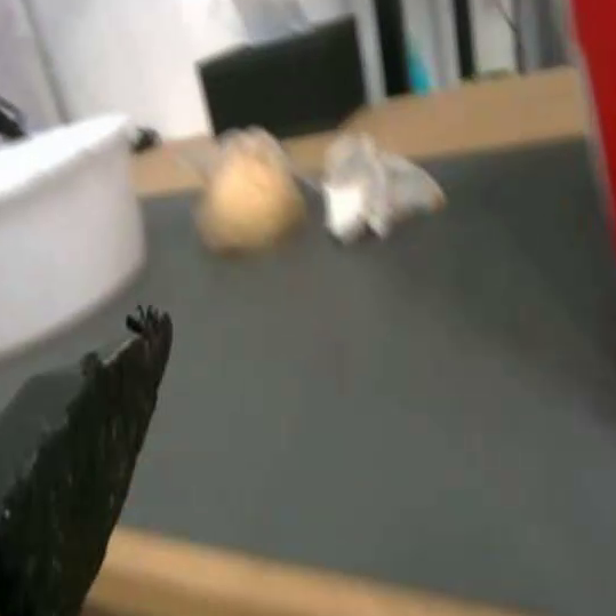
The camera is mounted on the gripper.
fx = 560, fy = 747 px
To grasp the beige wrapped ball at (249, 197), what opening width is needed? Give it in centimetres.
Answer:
8.1 centimetres.
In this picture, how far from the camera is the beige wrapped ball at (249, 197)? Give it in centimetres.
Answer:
44.7 centimetres.
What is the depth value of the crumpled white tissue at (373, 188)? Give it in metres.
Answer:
0.422 metres.
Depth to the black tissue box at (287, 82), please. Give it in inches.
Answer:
28.9 inches.
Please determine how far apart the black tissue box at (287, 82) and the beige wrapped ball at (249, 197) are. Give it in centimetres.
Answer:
33.3 centimetres.
